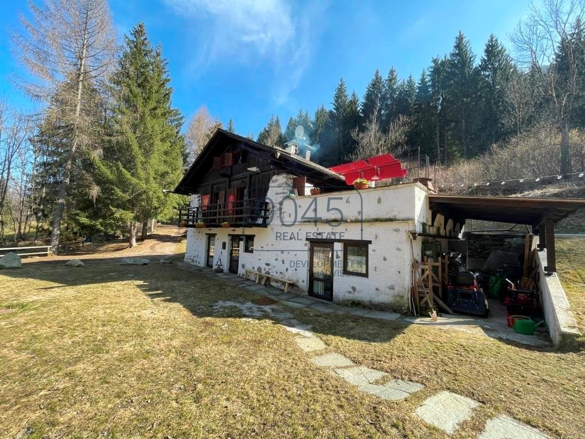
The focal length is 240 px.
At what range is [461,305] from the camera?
7551 millimetres

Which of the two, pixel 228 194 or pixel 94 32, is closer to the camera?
pixel 228 194

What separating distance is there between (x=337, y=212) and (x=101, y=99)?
21439mm

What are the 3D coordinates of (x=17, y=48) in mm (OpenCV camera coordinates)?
(-17739, -11057, 15375)

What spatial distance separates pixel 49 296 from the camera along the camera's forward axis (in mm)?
7809

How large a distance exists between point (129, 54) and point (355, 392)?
29.4 m

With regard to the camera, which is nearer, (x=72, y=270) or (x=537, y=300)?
(x=537, y=300)

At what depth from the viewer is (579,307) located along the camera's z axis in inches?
219

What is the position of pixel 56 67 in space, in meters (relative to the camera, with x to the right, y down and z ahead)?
(-16.41, -10.60, 16.56)

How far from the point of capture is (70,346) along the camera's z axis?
15.3 ft

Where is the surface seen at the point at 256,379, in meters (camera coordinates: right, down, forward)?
(-0.55, 2.48, 3.70)

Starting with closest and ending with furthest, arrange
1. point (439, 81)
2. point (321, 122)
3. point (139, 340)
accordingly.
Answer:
1. point (139, 340)
2. point (439, 81)
3. point (321, 122)

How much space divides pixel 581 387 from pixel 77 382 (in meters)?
7.51

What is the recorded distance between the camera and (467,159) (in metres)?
28.3

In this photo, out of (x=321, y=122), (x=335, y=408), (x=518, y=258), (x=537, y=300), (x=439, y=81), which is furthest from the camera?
(x=321, y=122)

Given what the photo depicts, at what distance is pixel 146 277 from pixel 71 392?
920cm

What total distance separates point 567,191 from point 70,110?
3396 cm

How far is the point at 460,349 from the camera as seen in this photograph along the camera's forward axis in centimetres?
488

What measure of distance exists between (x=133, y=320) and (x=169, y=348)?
7.11ft

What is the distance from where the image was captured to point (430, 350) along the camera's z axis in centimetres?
481

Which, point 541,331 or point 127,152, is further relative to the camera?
point 127,152

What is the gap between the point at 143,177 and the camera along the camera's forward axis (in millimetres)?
20172

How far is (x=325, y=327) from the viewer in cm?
616
